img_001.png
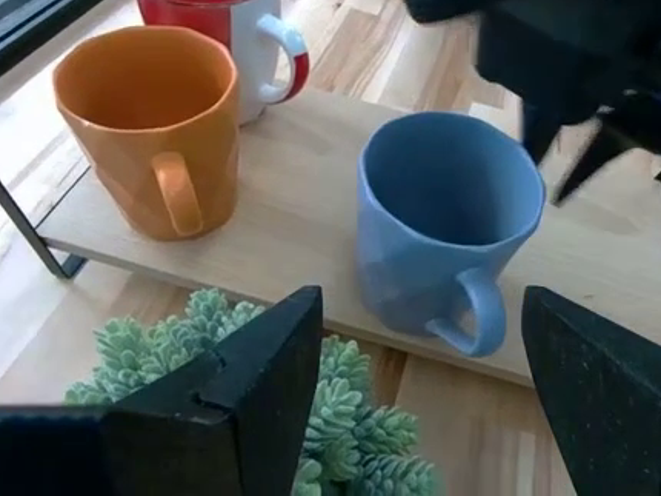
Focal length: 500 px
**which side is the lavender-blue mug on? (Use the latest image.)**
right

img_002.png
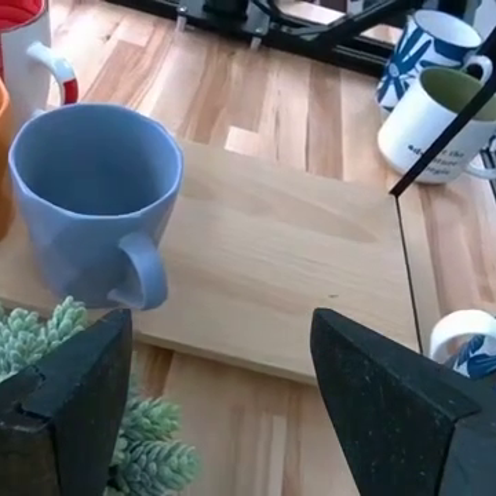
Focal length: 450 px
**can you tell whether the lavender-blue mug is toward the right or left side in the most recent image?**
left

